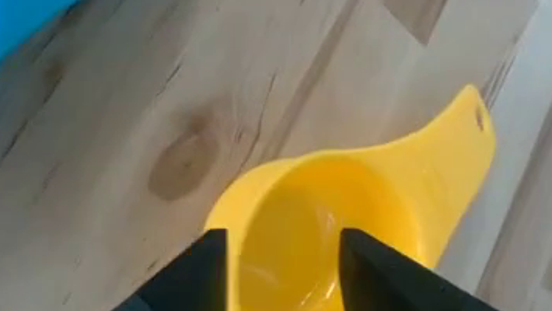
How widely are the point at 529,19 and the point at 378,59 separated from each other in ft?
0.340

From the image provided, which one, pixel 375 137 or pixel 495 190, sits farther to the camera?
pixel 495 190

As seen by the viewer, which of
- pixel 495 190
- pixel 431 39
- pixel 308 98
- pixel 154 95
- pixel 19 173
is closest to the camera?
pixel 19 173

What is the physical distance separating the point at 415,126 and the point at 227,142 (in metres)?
0.090

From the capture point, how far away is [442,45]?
0.230 metres

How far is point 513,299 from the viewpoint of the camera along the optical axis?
0.256m

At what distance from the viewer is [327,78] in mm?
198

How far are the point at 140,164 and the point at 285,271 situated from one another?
2.40 inches

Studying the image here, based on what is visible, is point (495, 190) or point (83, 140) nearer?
point (83, 140)

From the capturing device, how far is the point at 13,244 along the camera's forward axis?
0.140m

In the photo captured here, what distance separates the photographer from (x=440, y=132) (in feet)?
0.578

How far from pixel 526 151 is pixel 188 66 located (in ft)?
0.598

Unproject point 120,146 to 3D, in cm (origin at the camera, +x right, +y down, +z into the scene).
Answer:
(-4.9, -0.3, 15.7)

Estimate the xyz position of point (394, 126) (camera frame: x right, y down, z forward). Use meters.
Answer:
(0.049, -0.012, 0.215)

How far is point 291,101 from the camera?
189mm

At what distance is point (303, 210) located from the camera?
0.173m

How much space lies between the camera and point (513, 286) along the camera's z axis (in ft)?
0.838

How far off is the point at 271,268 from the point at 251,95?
0.061 metres

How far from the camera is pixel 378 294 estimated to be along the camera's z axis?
84 mm

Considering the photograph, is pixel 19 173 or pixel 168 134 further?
pixel 168 134

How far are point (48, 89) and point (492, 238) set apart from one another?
0.208 m

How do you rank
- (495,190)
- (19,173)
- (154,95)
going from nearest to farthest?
(19,173), (154,95), (495,190)

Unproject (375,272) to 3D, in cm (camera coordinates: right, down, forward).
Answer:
(1.6, 2.0, 8.5)
